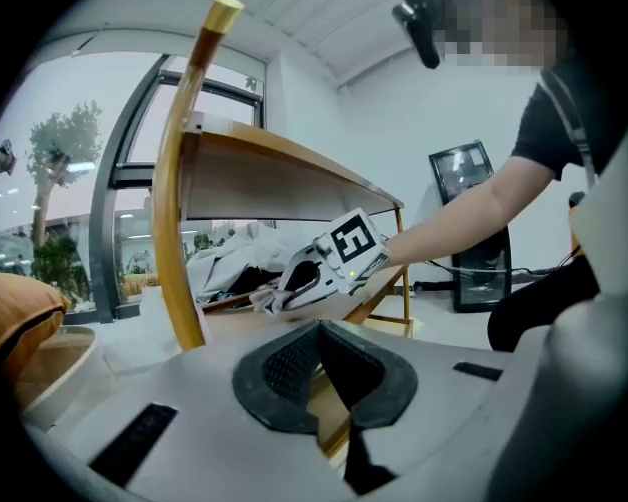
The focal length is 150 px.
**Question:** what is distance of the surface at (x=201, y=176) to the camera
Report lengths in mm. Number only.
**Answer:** 131

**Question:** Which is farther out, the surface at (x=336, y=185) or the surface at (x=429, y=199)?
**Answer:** surface at (x=429, y=199)

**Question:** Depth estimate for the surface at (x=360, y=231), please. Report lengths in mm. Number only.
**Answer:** 186

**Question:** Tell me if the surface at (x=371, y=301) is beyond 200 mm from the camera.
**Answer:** yes

